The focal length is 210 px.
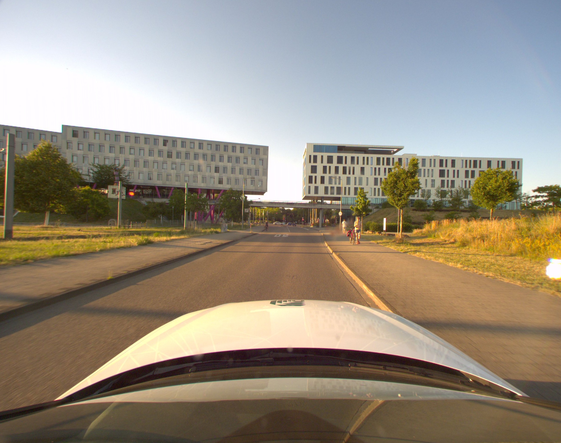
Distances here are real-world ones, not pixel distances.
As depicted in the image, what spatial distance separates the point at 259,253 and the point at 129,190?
86241 mm

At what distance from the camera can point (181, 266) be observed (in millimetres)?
7625

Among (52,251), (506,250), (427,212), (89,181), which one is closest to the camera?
(52,251)

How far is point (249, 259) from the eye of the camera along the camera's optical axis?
899cm

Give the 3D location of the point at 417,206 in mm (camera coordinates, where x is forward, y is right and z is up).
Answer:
(48263, 30677, 3096)

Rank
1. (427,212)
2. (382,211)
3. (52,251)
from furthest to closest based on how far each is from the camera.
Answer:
(382,211) > (427,212) > (52,251)

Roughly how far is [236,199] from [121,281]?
37.4 metres

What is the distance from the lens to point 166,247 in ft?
38.0

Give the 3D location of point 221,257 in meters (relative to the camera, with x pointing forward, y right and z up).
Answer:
(9.34, -2.81, -1.65)

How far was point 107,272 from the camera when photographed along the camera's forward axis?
602 centimetres

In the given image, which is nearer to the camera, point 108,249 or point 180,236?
point 108,249

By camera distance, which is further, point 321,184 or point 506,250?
point 321,184

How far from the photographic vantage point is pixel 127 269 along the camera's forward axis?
650 centimetres

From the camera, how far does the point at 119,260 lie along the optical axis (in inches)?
299

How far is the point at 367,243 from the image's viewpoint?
14104 millimetres

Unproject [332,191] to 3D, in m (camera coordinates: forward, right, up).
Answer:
(71.08, 16.44, 9.63)

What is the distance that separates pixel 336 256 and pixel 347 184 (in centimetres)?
6684

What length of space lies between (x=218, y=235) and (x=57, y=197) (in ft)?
72.8

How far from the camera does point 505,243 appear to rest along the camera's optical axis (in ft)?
33.6

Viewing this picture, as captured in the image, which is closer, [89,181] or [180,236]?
[180,236]

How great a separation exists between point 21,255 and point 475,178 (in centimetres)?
2815

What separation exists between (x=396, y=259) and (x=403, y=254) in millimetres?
1780

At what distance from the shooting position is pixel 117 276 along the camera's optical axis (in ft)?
18.6
